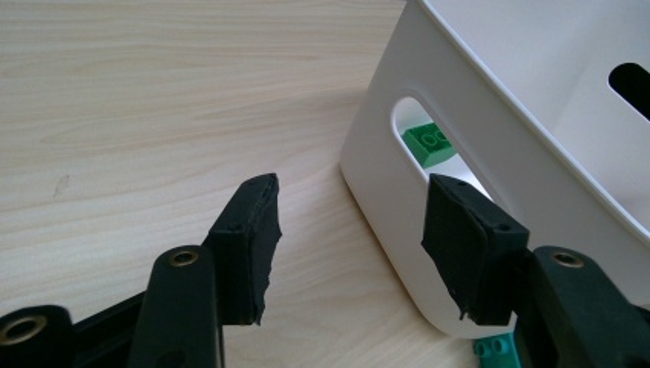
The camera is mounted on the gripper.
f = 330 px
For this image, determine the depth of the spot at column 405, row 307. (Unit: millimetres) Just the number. 226
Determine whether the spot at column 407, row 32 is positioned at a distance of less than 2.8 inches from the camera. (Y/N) N
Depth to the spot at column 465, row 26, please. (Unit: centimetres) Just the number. 22.9
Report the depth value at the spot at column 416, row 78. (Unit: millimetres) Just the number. 164
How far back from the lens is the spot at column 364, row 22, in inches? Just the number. 16.5
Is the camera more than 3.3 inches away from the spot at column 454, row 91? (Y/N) Y
